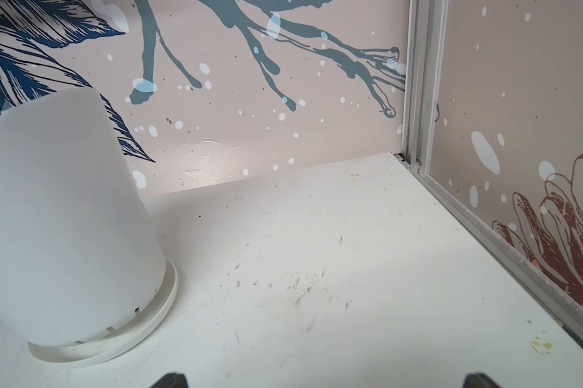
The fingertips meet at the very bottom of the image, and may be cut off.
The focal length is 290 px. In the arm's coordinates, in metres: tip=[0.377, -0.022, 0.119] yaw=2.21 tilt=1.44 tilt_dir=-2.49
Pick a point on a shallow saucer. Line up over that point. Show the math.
Shallow saucer: at (95, 355)
Where the gripper would land: below the picture
Error right in the picture ≈ -0.184 m
Error up in the picture ≈ 0.079 m
Picture right, in the arm's axes = (cos(yaw), sin(yaw)) = (cos(2.21), sin(2.21)) = (-0.597, 0.803)
Picture up, in the arm's axes = (-sin(yaw), cos(yaw)) = (-0.803, -0.597)
Move = error right × picture right + error up × picture up = -0.184 × (-0.597, 0.803) + 0.079 × (-0.803, -0.597) = (0.046, -0.195) m
Target = tip + move = (0.377, -0.022) + (0.046, -0.195) = (0.423, -0.217) m
Length of the move = √(0.046² + (-0.195)²) = 0.200 m
Lined up already (within 0.02 m)? 0.200 ≥ 0.02, so no
